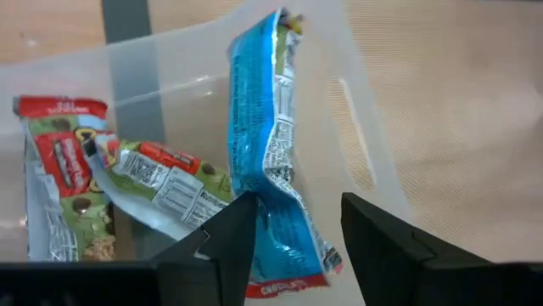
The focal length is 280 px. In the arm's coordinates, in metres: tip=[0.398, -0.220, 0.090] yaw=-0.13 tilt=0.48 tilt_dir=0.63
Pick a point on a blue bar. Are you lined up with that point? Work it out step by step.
Blue bar: pixel (264, 161)
Going straight down, the gripper lands at: (299, 203)
Offset right in the picture ≈ -0.016 m
Offset up in the picture ≈ 0.017 m
Picture right, in the arm's axes = (cos(yaw), sin(yaw)) = (cos(-0.13), sin(-0.13)) = (0.992, -0.130)
Picture up, in the arm's axes = (-sin(yaw), cos(yaw)) = (0.130, 0.992)
Move = offset right × picture right + offset up × picture up = -0.016 × (0.992, -0.130) + 0.017 × (0.130, 0.992) = (-0.014, 0.019) m
Target = tip + move = (0.398, -0.220) + (-0.014, 0.019) = (0.384, -0.201) m
Length of the move = √((-0.014)² + 0.019²) = 0.024 m
Lined up (within 0.02 m)? 0.024 ≥ 0.02, so no
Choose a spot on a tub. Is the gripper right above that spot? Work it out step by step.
Tub: pixel (340, 110)
Going straight down, the gripper lands at: (299, 203)
Offset right in the picture ≈ 0.073 m
Offset up in the picture ≈ 0.050 m
Picture right, in the arm's axes = (cos(yaw), sin(yaw)) = (cos(-0.13), sin(-0.13)) = (0.992, -0.130)
Picture up, in the arm's axes = (-sin(yaw), cos(yaw)) = (0.130, 0.992)
Move = offset right × picture right + offset up × picture up = 0.073 × (0.992, -0.130) + 0.050 × (0.130, 0.992) = (0.079, 0.040) m
Target = tip + move = (0.398, -0.220) + (0.079, 0.040) = (0.477, -0.180) m
Length of the move = √(0.079² + 0.040²) = 0.089 m
Lined up (within 0.02 m)? 0.089 ≥ 0.02, so no
